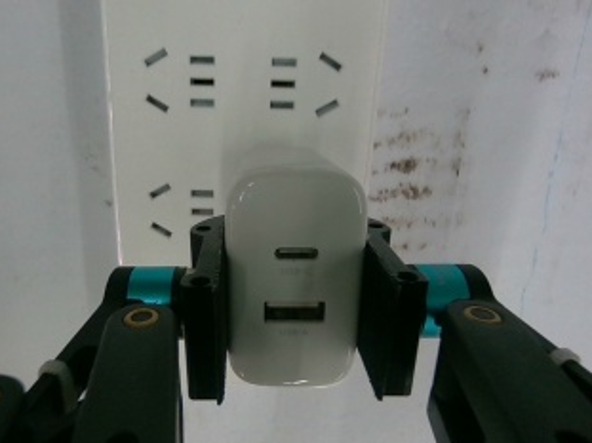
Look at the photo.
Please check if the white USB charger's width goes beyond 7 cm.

No

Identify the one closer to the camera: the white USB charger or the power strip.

The white USB charger

